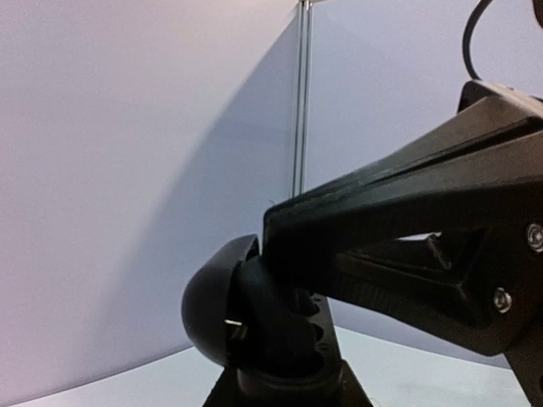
Question: Of pixel 37,284 and pixel 142,20, which lies nearer to the camera?
Answer: pixel 37,284

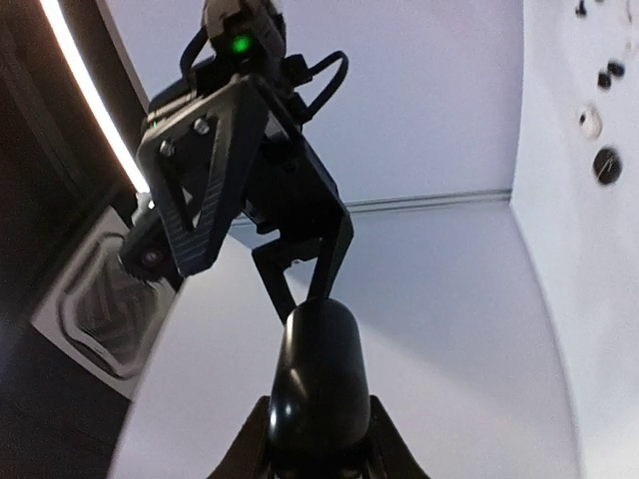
Question: Of pixel 390,318 and pixel 63,276, which lies nearer to the camera?
Answer: pixel 390,318

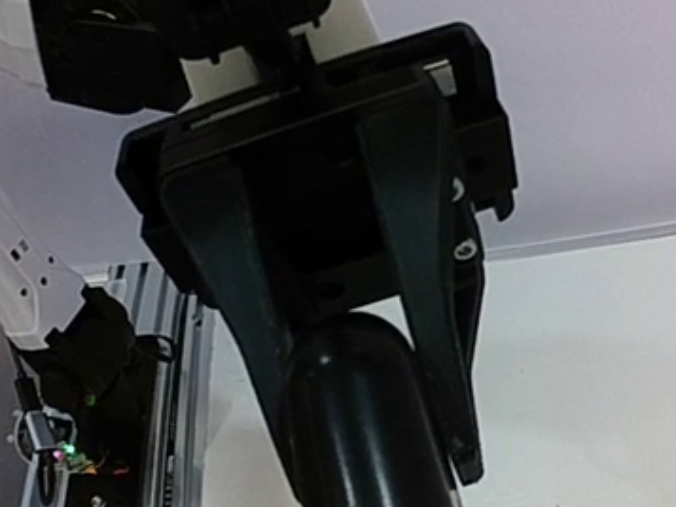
Question: Of pixel 245,384 and pixel 315,42, which lies nearer to the camera?
Answer: pixel 315,42

